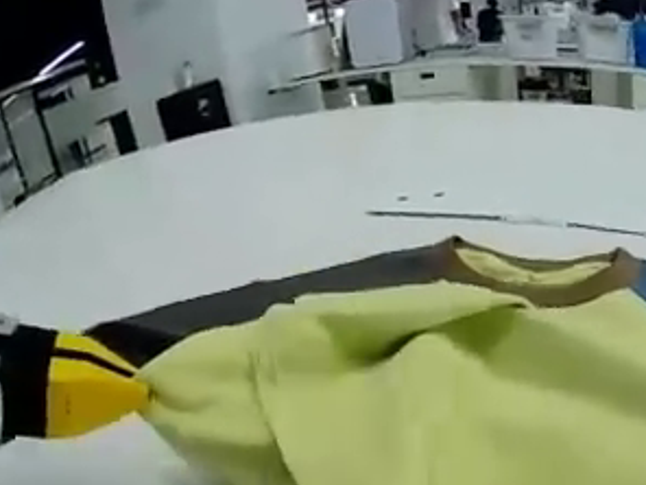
The surface at (566, 3) and the surface at (474, 92) differ in depth, and the closer of them is the surface at (474, 92).
The surface at (383, 64) and the surface at (640, 411) differ in depth, and the closer of them is the surface at (640, 411).
The surface at (204, 103) and the surface at (123, 81) differ in depth, and the closer of them is the surface at (204, 103).
Measured from the camera, the surface at (182, 296) is 1ft away.
distance from the surface at (204, 103) to the surface at (383, 64) is roughly 3ft
The vector from the surface at (566, 3) to the surface at (123, 81) has a length of 16ft.
